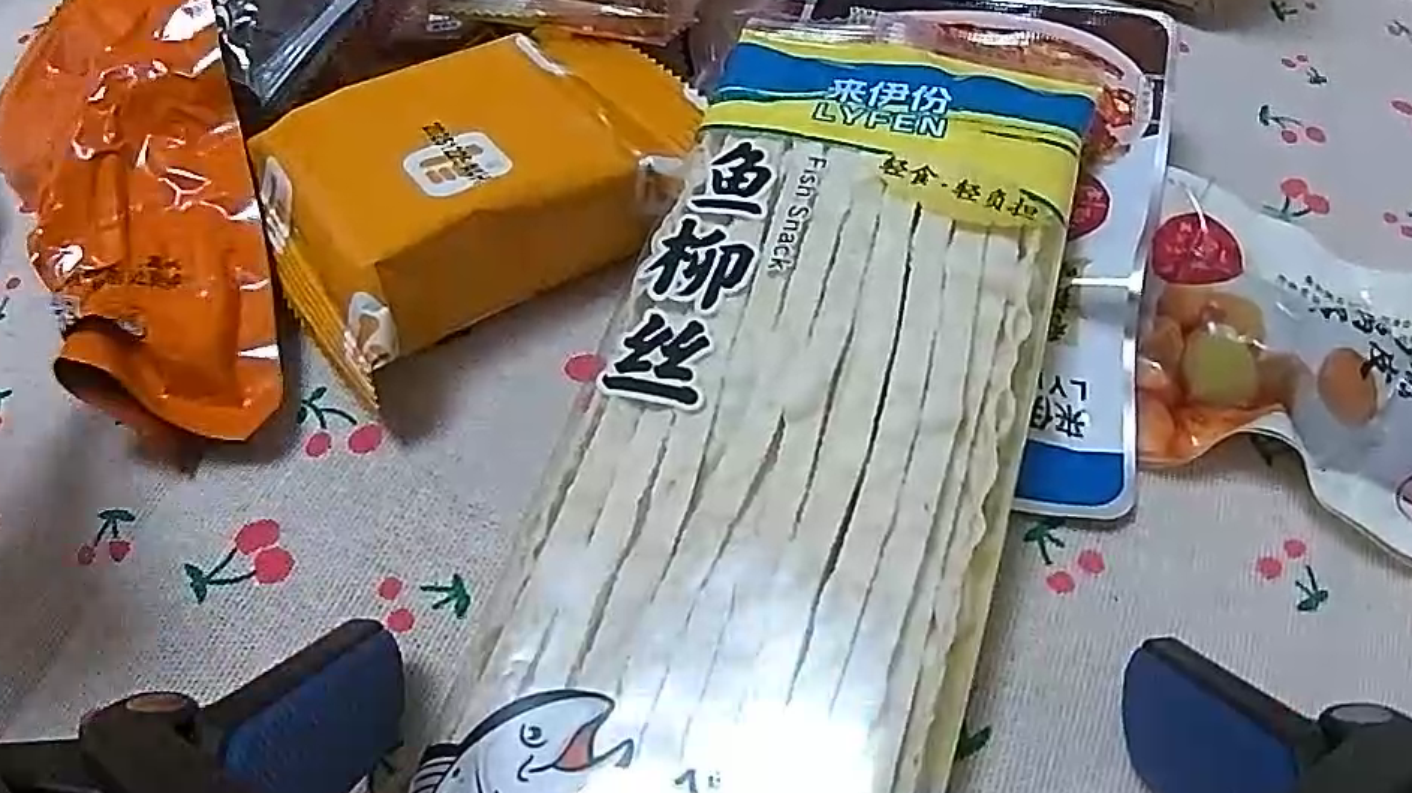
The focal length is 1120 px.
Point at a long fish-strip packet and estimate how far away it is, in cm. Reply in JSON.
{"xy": [725, 644], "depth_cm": 13.9}
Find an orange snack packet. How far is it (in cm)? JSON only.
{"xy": [117, 138], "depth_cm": 17.8}
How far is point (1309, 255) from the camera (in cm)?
18.4
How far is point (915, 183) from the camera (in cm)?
17.8
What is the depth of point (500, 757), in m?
0.132
